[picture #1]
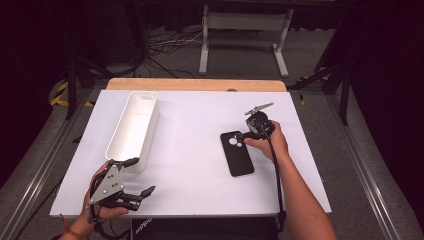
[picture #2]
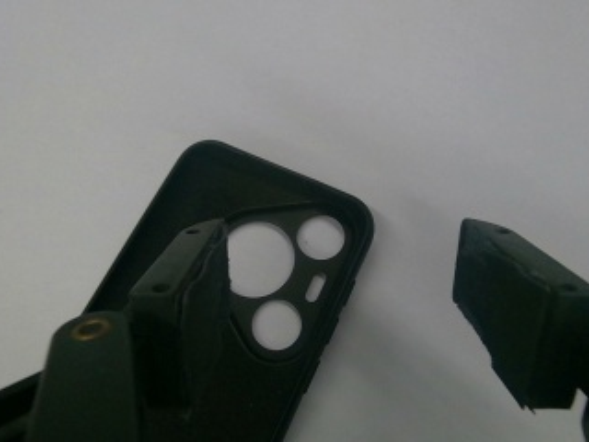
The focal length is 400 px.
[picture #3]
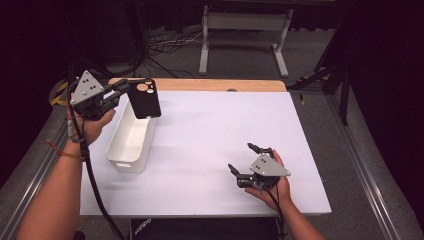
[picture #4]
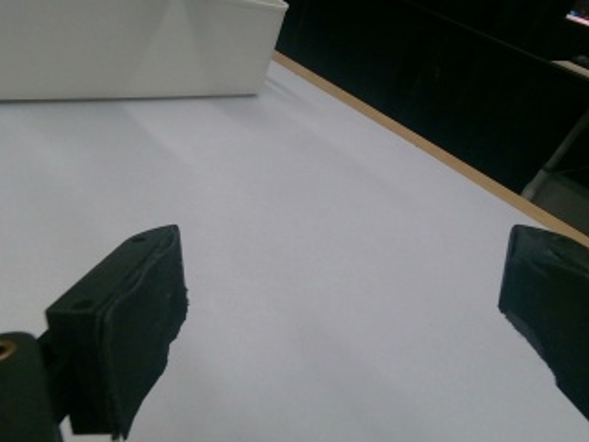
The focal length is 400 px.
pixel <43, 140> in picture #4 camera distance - 26.8 cm.
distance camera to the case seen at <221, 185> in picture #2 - 15.8 cm.
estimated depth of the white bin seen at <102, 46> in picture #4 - 30.3 cm.
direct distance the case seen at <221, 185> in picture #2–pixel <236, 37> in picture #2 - 7.6 cm.
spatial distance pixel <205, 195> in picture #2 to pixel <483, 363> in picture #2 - 11.7 cm.
